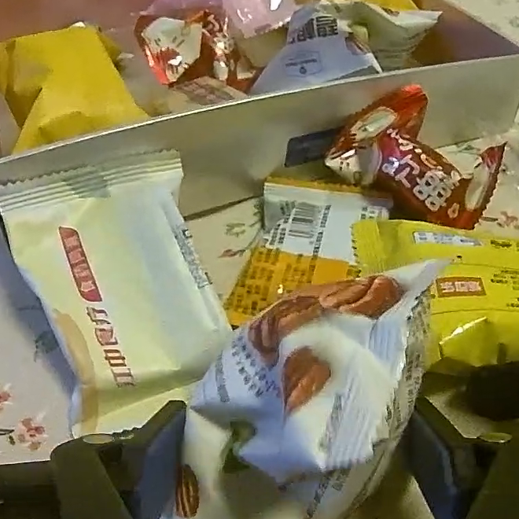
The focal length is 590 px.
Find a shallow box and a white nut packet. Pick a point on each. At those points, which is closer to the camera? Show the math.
Shallow box: at (472, 74), depth ≈ 24.7 cm
White nut packet: at (97, 237), depth ≈ 18.3 cm
Compare the depths: 18.3 < 24.7
Closer to the camera: white nut packet
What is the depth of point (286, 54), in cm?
25.5
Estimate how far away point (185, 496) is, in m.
0.114
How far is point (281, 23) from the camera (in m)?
0.273
